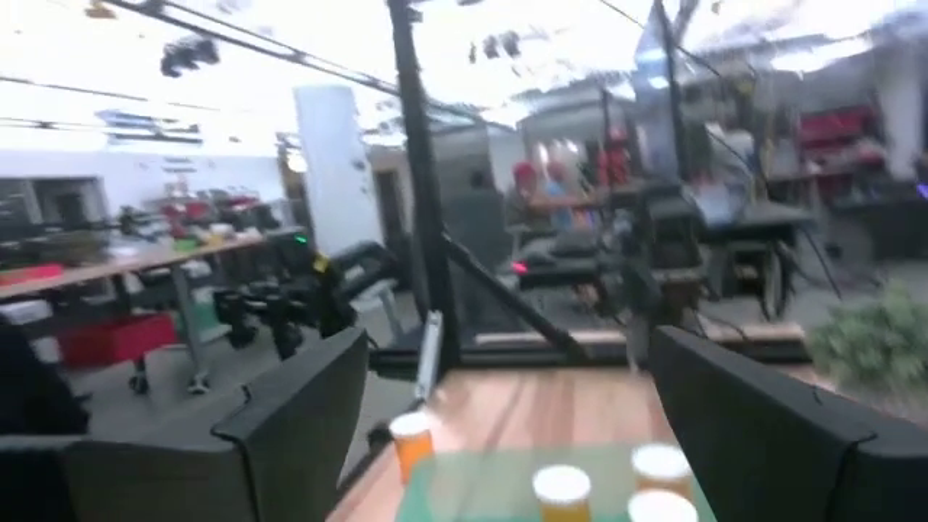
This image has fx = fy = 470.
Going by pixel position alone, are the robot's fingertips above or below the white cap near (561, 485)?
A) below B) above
B) above
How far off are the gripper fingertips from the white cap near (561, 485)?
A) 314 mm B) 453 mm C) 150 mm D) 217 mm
A) 314 mm
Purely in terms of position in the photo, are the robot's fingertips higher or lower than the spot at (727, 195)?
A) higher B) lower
B) lower
